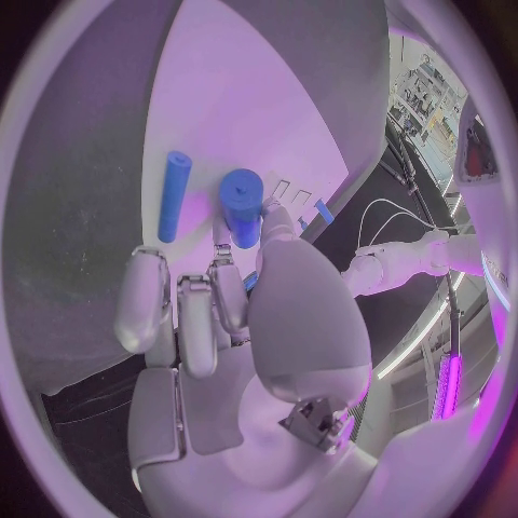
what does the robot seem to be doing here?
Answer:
Handling blue cylindrical parts
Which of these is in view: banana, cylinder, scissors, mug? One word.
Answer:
Cylinder
Work out how long the object located at (172, 193) is.
Answer:
48 mm
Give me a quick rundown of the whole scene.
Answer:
A wide fisheye view shows a pale robot hand with jointed fingers over a light surface with blue cylindrical pieces on it. Another pale robot arm or hand reaches in from the right, with cables near it. The lighting has a purple tint, and there's a cluttered background at upper right.
